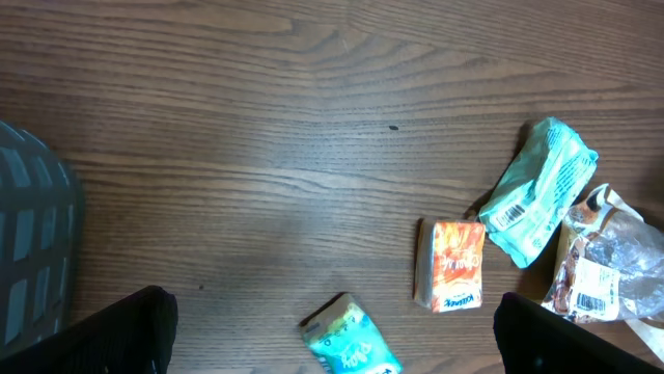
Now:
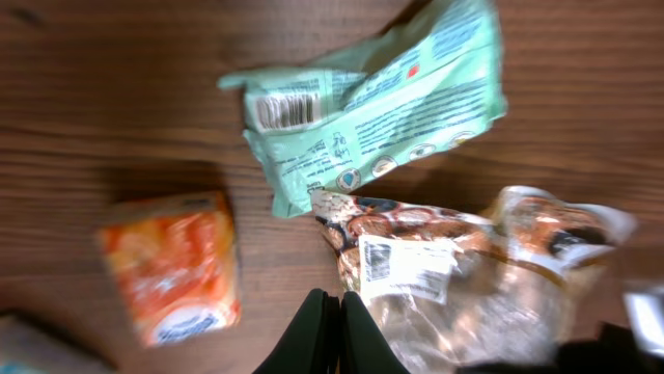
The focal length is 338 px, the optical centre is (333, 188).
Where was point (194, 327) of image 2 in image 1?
[462, 301]
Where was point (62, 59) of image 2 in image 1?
[411, 146]
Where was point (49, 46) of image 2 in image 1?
[408, 141]
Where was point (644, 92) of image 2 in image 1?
out of view
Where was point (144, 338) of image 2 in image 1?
[438, 301]
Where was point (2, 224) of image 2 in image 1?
[362, 231]
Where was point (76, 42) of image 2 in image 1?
[418, 139]
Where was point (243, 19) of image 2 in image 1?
[484, 130]
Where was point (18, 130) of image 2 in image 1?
[385, 179]
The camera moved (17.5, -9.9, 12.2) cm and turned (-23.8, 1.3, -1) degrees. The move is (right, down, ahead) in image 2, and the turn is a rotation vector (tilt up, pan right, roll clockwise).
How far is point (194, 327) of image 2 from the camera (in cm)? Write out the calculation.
Same point in image 1: (462, 301)
Lens distortion: small
Without the rotation = (462, 301) rotated by (23.8, -1.3, 1) degrees = (447, 158)
Parallax in x = 447 - 194 = 253 px
Pixels from centre = 447 - 333 = 114 px
Depth = (focal length * move right - pixels from centre * move ahead) / parallax = (338 * 17.5 - 114 * 12.2) / 253 = (5915 - 1390.8) / 253 = 4524.2 / 253 = 17.9 cm
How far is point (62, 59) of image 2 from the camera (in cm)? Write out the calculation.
Same point in image 1: (411, 146)
Lens distortion: small
Without the rotation = (411, 146) rotated by (23.8, -1.3, 1) degrees = (416, -12)
Parallax in x = 416 - 62 = 354 px
Pixels from centre = 416 - 333 = 83 px
Depth = (focal length * move right - pixels from centre * move ahead) / parallax = (338 * 17.5 - 83 * 12.2) / 354 = (5915 - 1012.6) / 354 = 4902.4 / 354 = 13.8 cm
